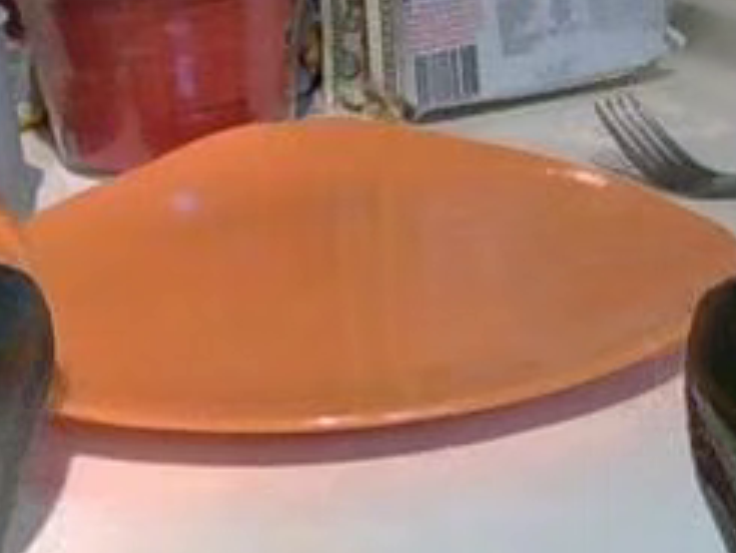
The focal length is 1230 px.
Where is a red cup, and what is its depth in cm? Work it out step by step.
Pixel: (154, 58)
Opposite edges: (41, 76), (289, 46)
Span in pixels = √((289 − 41)² + (76 − 46)²) = 250 px
Physical span ≈ 9.9 cm
Distance from the camera = focal length × physical span ÷ span in pixels = 1230 × 9.9 ÷ 250 = 48.7 cm
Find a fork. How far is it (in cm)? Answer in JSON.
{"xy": [656, 154], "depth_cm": 43.8}
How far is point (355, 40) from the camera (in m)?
0.539
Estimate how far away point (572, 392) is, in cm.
28.9
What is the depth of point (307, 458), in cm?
27.4
